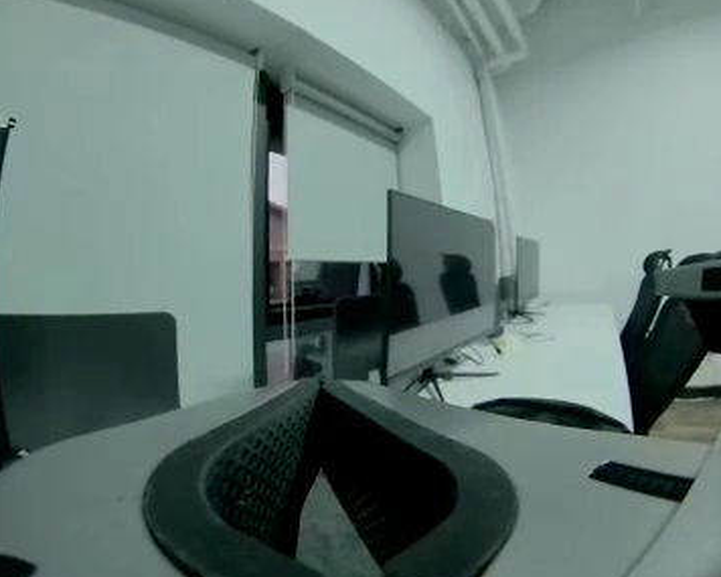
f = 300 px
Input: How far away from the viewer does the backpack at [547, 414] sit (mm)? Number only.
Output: 414
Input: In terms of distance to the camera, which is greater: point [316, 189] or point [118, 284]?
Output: point [316, 189]
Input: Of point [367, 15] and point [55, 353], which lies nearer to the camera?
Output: point [55, 353]
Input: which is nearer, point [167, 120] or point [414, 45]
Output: point [167, 120]
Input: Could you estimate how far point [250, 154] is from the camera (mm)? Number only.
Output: 735
